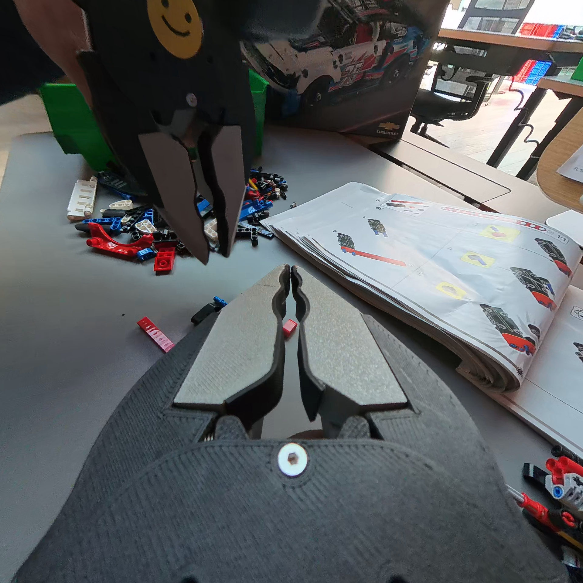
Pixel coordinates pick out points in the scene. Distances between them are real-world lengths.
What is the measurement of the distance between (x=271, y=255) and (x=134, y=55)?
18.0 cm

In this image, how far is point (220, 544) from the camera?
0.039m

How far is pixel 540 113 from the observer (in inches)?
120.00

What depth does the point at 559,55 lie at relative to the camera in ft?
3.718

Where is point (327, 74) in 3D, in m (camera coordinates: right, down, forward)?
(0.071, -0.426, 0.481)

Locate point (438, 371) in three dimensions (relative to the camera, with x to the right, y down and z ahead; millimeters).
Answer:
(117, 64, 194)

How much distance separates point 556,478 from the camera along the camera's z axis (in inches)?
5.53

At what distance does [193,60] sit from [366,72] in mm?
492

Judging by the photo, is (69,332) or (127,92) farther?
(69,332)

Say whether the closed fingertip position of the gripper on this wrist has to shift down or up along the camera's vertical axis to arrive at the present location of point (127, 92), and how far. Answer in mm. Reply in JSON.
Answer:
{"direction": "up", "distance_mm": 82}

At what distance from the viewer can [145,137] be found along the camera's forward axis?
0.436 feet

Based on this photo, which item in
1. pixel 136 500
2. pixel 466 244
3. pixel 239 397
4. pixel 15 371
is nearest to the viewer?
pixel 136 500

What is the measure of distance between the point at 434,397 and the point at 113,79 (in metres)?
0.182

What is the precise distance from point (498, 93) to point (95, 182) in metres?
6.239

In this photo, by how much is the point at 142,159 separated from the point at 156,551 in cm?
16.3

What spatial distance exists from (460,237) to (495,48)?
1.722 meters

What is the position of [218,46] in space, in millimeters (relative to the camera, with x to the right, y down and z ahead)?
(-40, -134, 134)

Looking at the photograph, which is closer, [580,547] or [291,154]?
[580,547]

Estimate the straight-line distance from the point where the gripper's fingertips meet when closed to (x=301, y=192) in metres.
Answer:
0.251

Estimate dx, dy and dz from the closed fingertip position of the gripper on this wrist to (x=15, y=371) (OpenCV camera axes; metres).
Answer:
(-0.195, 0.071, 0.021)

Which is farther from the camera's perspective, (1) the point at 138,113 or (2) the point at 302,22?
(1) the point at 138,113

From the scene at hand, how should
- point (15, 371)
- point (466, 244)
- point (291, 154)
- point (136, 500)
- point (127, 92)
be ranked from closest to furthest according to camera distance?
point (136, 500) → point (127, 92) → point (15, 371) → point (466, 244) → point (291, 154)

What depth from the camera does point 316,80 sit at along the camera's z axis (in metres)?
0.490

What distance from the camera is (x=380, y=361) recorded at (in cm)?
7.7

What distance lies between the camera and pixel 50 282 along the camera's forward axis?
0.745 feet

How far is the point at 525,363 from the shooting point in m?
0.168

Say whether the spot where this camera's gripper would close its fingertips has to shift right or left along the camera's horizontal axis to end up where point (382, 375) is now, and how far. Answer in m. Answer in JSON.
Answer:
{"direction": "right", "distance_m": 0.027}
